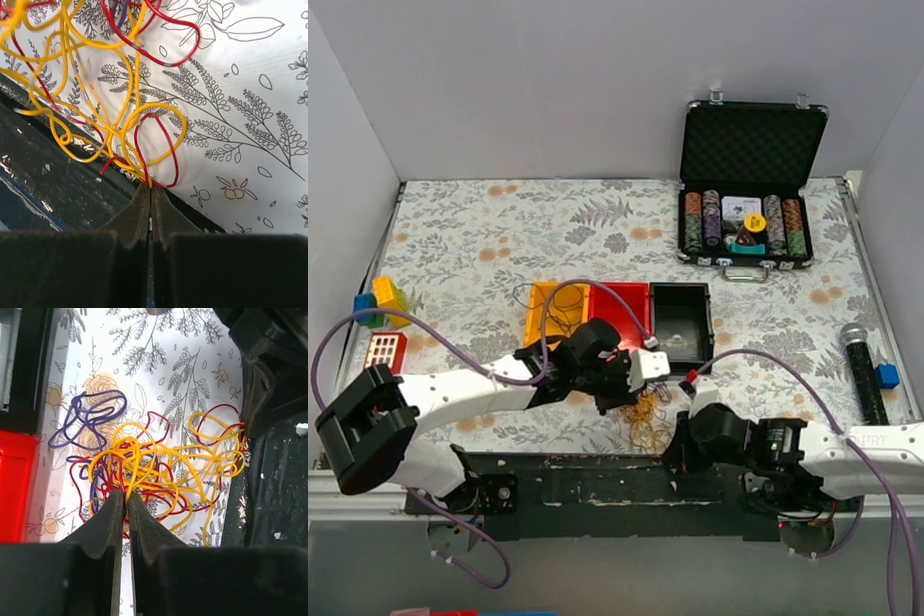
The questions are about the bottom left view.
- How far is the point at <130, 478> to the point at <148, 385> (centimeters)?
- Roughly 7.4 centimeters.
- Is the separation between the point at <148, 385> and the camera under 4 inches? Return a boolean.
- false
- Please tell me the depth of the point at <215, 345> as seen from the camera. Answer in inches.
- Estimated at 8.6 inches.
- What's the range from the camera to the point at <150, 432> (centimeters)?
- Roughly 21.5 centimeters.
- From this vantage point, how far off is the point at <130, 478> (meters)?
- 0.208 meters from the camera.
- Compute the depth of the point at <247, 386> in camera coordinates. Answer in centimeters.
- The camera is 18.9 centimeters from the point at <247, 386>.
